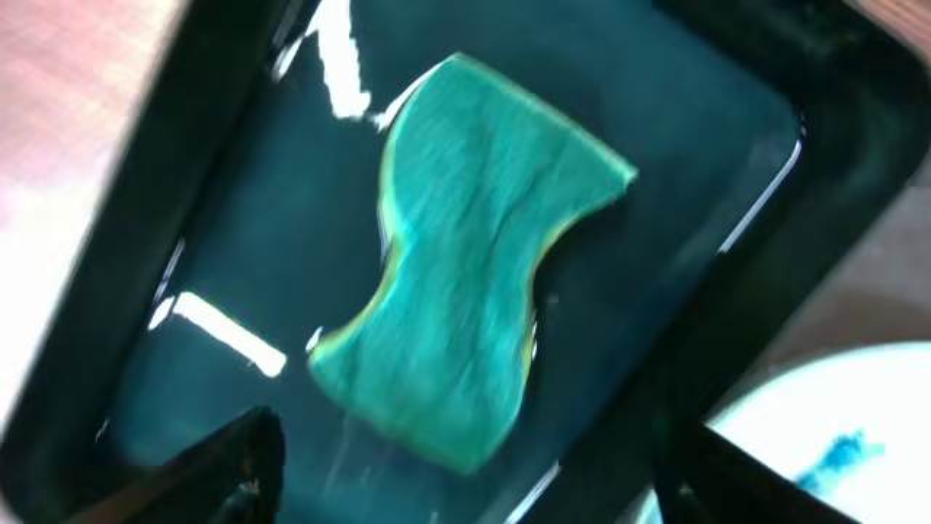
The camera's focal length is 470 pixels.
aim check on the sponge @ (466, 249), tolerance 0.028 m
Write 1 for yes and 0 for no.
1
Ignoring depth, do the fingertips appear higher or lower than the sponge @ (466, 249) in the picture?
lower
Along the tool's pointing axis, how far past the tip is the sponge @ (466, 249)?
about 2.3 in
